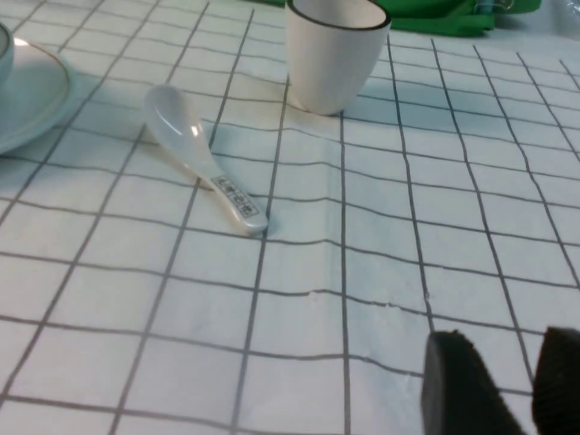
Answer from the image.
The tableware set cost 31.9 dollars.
### whats closer to the camera point 486,141 or point 328,246
Point 328,246

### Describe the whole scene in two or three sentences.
A white cloth with dark grid lines covers a surface, and a white spoon with dark markings on its handle lies on it. A white cup with a dark rim stands at the back in front of something green, and part of a pale dish shows at the left edge. Dark gripper fingers are visible in the lower right corner.

### Along the viewing direction, how far away is point 411,40?
0.587 meters

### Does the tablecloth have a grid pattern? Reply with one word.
Yes

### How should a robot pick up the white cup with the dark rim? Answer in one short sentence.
Grip it gently around its sides and keep it upright, as it could be breakable.

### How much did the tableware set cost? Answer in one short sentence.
The tableware set cost 31.9 dollars.

